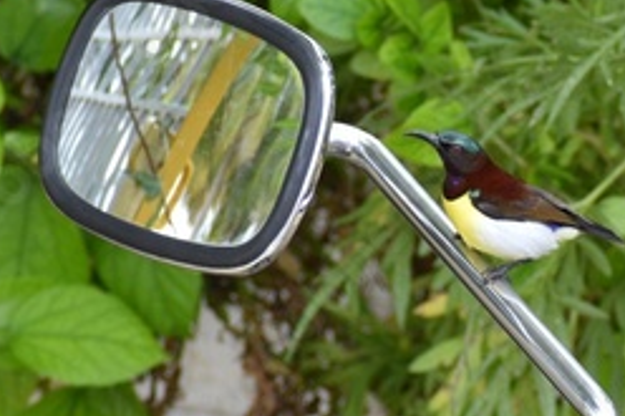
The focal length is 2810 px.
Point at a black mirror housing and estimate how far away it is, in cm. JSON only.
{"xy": [187, 124], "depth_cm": 115.9}
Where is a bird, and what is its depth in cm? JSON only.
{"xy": [502, 205], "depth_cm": 117.0}
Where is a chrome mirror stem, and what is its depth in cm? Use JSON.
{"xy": [500, 311], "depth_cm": 111.9}
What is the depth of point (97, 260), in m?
1.933
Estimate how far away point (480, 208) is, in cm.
116.1
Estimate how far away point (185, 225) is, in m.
1.140
